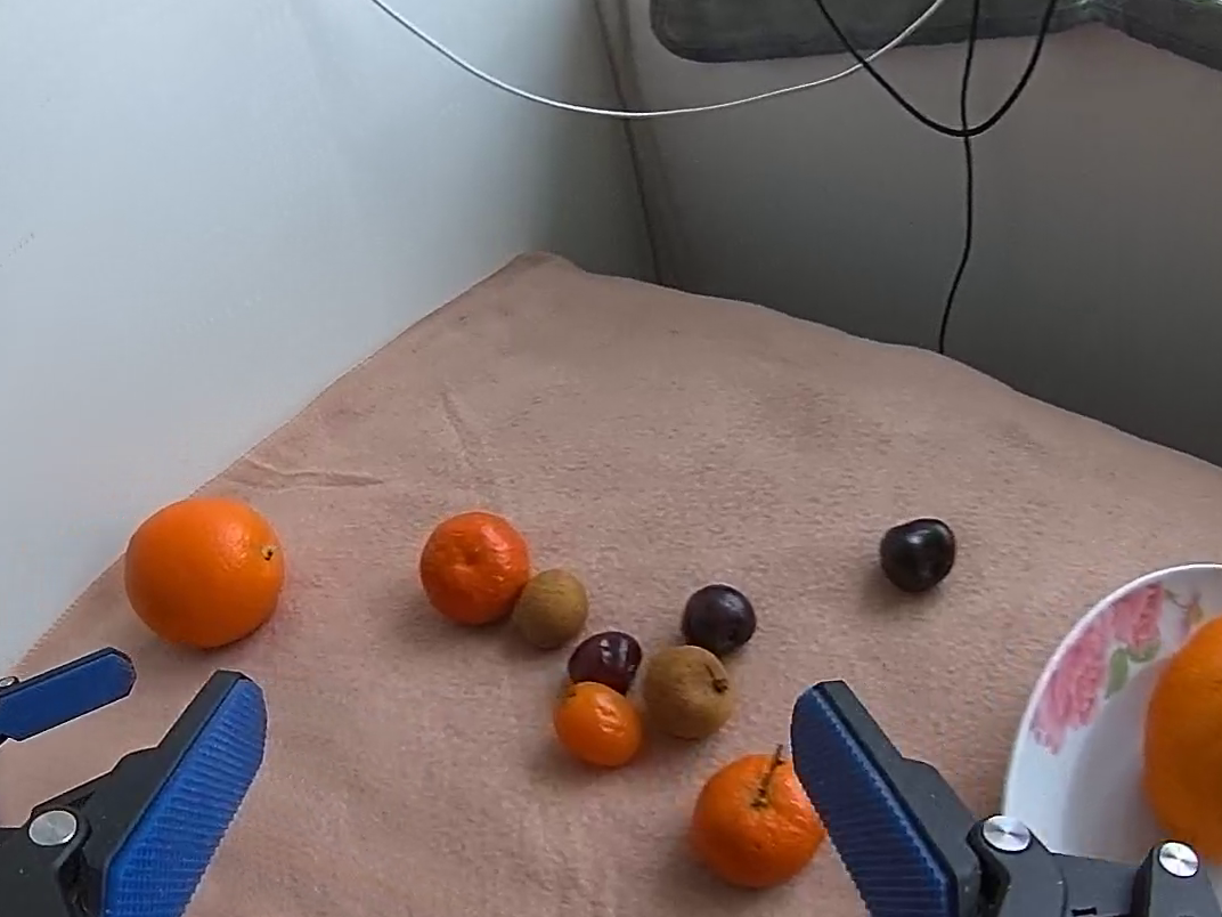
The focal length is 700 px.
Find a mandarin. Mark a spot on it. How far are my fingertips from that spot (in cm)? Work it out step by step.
Where the fingertips would meet: pixel (529, 684), depth ~ 12.9 cm
Mandarin: pixel (474, 567), depth ~ 25.0 cm
Forward = object depth - fingertip depth = 25.0 - 12.9 = 12.1 cm
Right of the fingertips ~ -1.8 cm
Down from the fingertips ~ -0.9 cm
Distance = sqrt(forward**2 + right**2 + down**2) = sqrt(12.1**2 + (-1.8)**2 + (-0.9)**2) = 12.3 cm
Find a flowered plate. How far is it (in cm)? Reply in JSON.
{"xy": [1078, 673], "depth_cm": 15.1}
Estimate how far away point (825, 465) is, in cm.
27.0
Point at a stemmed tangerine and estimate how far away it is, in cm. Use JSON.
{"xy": [754, 821], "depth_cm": 15.7}
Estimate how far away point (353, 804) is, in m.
0.22
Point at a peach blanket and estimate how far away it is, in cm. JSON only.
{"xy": [543, 411], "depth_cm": 34.7}
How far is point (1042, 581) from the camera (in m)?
0.20
